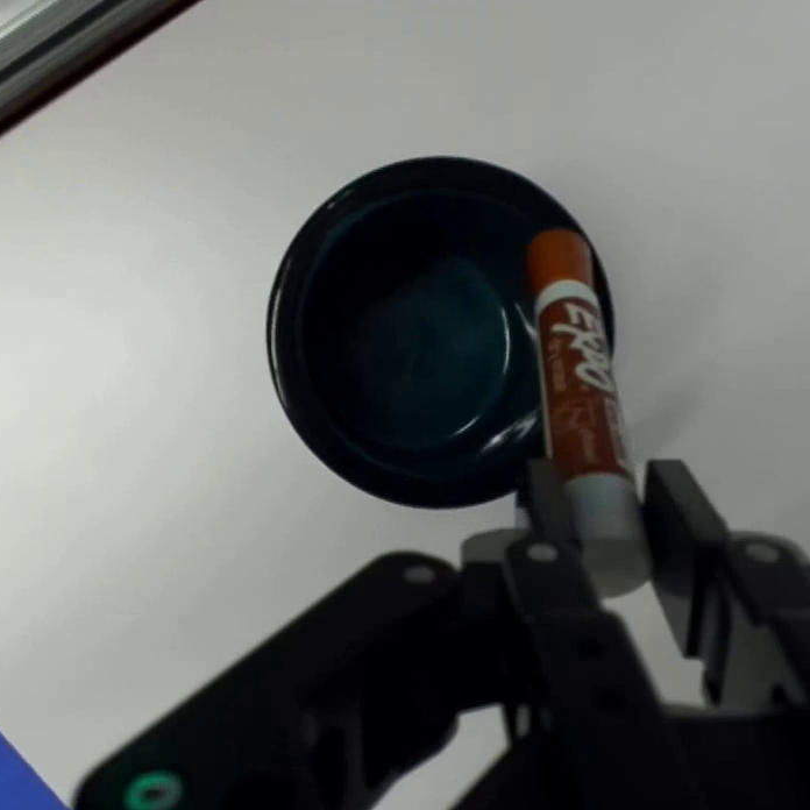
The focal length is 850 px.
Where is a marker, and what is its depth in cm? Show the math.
Position in the image: (582, 372)
Opposite edges: (544, 419), (618, 406)
Size in the image = √((618 − 544)² + (419 − 406)²) = 75 px
Actual size ≈ 1.7 cm
Depth = focal length × actual size / size in the image = 850 × 1.7 / 75 = 19.3 cm
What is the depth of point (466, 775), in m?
0.36
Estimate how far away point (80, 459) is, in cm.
32.4
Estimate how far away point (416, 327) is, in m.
0.32
